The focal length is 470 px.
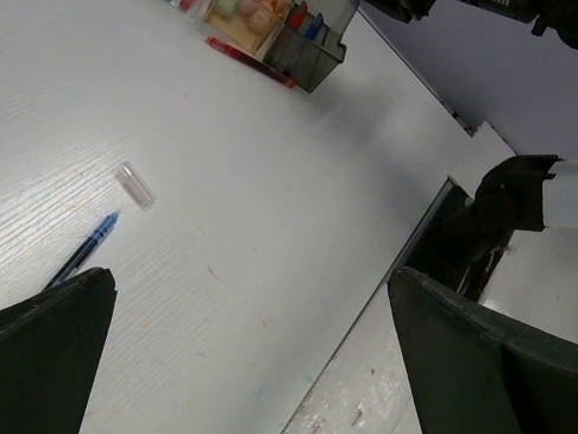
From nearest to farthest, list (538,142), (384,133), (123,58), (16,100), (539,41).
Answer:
(16,100)
(123,58)
(384,133)
(539,41)
(538,142)

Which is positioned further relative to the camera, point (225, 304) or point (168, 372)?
point (225, 304)

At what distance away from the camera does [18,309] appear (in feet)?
0.33

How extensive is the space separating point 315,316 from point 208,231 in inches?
5.10

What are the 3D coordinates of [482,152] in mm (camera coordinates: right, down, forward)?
(297, -99, 731)

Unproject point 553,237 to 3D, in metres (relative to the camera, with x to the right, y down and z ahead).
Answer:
(0.412, 0.032, 0.738)

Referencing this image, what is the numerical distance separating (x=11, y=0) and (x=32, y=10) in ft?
0.06

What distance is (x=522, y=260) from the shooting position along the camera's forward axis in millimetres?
664

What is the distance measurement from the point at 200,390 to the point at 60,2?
1.264 feet

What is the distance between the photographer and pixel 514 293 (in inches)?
24.46

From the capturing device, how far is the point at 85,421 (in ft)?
1.00

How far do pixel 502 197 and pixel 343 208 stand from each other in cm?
16.4

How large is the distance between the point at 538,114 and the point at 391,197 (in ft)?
1.09

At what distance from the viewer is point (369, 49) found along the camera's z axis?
27.56 inches

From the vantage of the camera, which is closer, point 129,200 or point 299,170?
point 129,200

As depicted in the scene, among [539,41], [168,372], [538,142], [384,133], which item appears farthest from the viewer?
[538,142]

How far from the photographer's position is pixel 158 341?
355 mm

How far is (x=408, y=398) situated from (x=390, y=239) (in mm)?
176

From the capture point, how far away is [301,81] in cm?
57.1

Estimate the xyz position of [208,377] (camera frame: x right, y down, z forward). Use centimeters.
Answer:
(-6.4, 12.7, 36.3)

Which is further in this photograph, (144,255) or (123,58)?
(123,58)

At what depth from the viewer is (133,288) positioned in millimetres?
362

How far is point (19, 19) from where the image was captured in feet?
1.35
